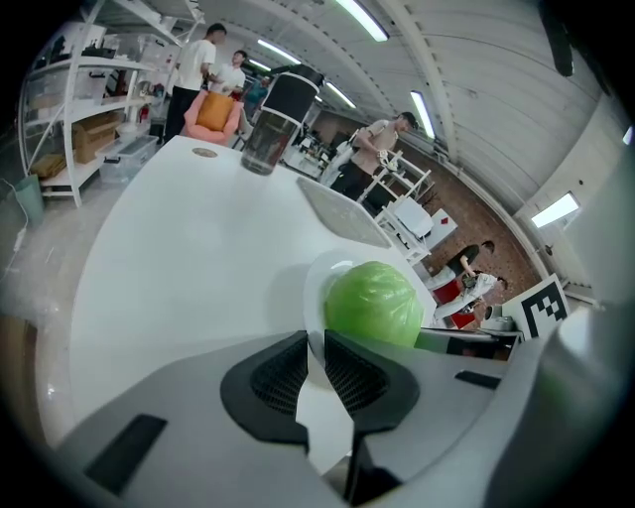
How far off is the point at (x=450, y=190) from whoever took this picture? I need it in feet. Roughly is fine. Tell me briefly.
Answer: Depth: 9 ft.
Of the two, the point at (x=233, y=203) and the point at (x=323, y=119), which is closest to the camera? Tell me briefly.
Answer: That would be the point at (x=233, y=203).
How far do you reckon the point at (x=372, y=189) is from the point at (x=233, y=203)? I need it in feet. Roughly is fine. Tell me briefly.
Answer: Straight line: 13 ft.
